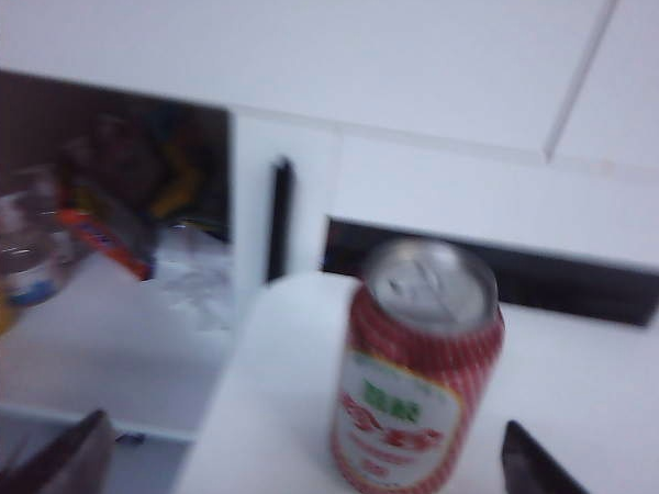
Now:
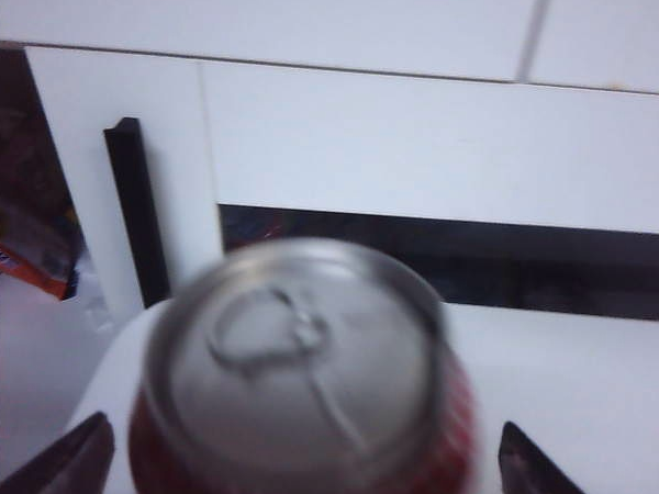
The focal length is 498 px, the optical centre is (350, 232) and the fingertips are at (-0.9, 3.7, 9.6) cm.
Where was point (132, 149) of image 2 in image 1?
[285, 177]
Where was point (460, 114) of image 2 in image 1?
[502, 173]
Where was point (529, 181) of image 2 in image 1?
[542, 220]
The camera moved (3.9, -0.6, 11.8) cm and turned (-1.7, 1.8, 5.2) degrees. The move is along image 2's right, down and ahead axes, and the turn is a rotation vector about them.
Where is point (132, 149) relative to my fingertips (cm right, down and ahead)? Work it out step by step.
In image 1: (285, 177)
Lens distortion: small
Corrected for the turn = (285, 177) rotated by (1.7, -1.8, -5.2) degrees = (263, 169)
Disparity in x = 263 - 132 = 131 px
Pixels from centre = 263 - 350 = -87 px
Depth = (focal length * move right - pixels from centre * move ahead) / disparity = (498 * 3.9 - (-87) * 11.8) / 131 = (1942.2 - (-1026.6)) / 131 = 2968.8 / 131 = 22.7 cm
Right of the camera = (x - centre x) * depth / focal length = (132 - 350) * 22.7 / 498 = -9.9 cm
Down from the camera = (y - centre y) * depth / focal length = (149 - 232) * 22.7 / 498 = -3.8 cm
Offset = (right, down, depth) - fingertips = (-9.9, -3.8, 22.7) - (-0.9, 3.7, 9.6) = (-9.0, -7.5, 13.1) cm
Is that point where the fingertips would close? no
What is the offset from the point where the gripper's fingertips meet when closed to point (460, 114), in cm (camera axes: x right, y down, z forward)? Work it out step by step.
In image 1: (502, 173)
Lens distortion: small
Corrected for the turn = (502, 173) rotated by (1.7, -1.8, -5.2) degrees = (479, 146)
Disparity in y = 146 - 114 = 32 px
Pixels from centre = 146 - 232 = -86 px
Depth = (focal length * move down - pixels from centre * move ahead) / disparity = (498 * (-0.6) - (-86) * 11.8) / 32 = (-298.8 - (-1014.8)) / 32 = 716 / 32 = 22.4 cm
Right of the camera = (x - centre x) * depth / focal length = (460 - 350) * 22.4 / 498 = 4.9 cm
Down from the camera = (y - centre y) * depth / focal length = (114 - 232) * 22.4 / 498 = -5.3 cm
Offset = (right, down, depth) - fingertips = (4.9, -5.3, 22.4) - (-0.9, 3.7, 9.6) = (5.8, -9.0, 12.8) cm
Is that point where the fingertips would close? no
